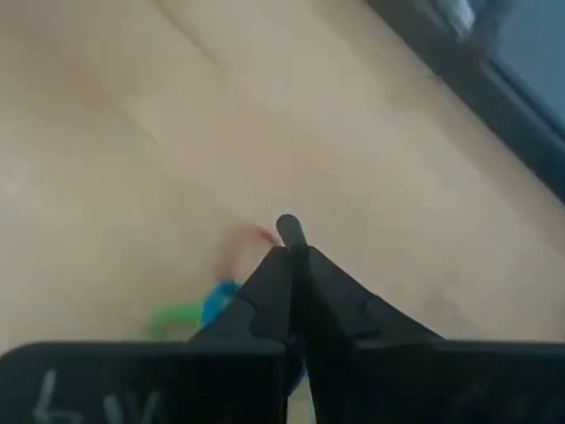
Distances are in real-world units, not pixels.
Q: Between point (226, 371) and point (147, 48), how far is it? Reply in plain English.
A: It's about 16.9 cm.
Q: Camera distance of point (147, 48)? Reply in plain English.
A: It's 16.6 cm away.
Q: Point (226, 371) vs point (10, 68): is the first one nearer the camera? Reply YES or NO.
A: YES
